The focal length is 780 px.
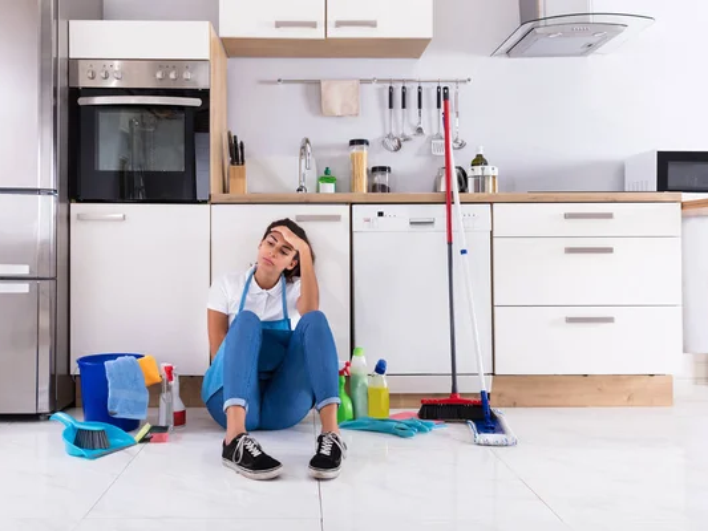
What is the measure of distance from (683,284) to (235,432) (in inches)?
101

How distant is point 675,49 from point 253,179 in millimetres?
2157

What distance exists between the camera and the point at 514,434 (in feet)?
8.56

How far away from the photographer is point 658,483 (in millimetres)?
2054

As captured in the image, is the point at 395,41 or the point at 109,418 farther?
the point at 395,41

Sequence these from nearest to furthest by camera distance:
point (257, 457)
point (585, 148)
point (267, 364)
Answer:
1. point (257, 457)
2. point (267, 364)
3. point (585, 148)

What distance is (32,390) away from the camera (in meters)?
2.87

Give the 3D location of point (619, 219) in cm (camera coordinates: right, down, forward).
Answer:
(106, -18, 314)

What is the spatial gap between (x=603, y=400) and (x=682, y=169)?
1.10 meters

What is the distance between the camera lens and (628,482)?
2.07 meters

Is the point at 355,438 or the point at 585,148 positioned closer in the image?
the point at 355,438

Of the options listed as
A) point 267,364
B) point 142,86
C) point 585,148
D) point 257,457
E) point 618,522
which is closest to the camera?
point 618,522

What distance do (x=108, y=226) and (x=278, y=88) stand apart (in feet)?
3.75

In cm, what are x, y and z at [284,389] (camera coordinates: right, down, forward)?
(-23, 41, 256)

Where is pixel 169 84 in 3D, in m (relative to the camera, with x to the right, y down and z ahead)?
(-0.74, -0.73, 3.13)

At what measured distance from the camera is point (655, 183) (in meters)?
3.49

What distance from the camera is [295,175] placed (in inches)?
147

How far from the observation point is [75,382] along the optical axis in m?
3.14

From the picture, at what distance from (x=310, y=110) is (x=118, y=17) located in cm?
101

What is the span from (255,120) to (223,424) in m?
1.65

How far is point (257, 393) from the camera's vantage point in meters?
2.56

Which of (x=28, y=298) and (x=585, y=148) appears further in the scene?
(x=585, y=148)

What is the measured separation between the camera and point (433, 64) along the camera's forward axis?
3786 millimetres
